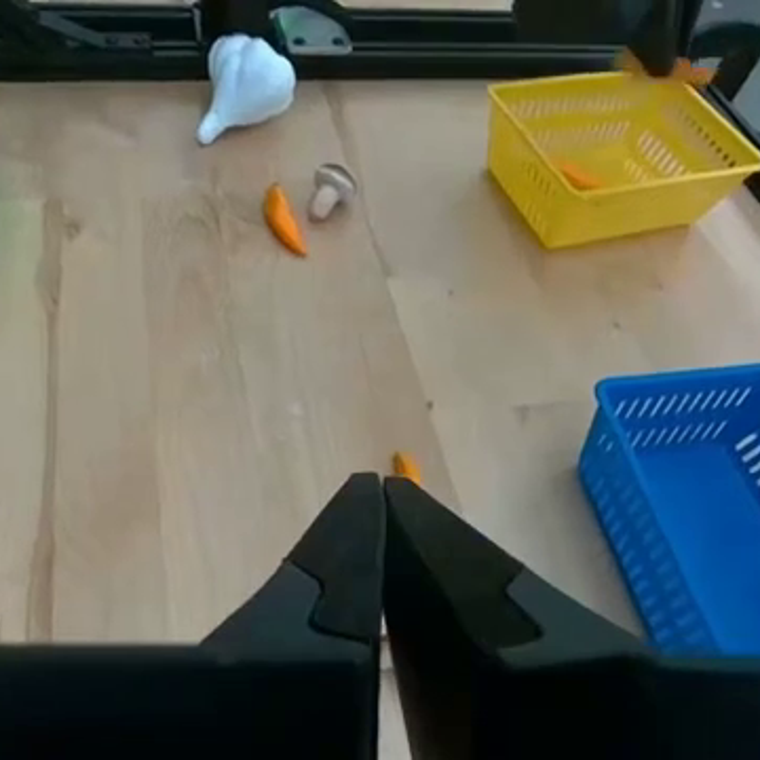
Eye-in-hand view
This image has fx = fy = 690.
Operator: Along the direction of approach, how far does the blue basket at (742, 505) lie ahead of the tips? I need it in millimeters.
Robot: ~205mm
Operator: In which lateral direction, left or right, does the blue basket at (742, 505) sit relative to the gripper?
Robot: Right
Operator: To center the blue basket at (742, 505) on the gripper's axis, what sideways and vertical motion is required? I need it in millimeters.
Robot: Right by 202mm and down by 123mm
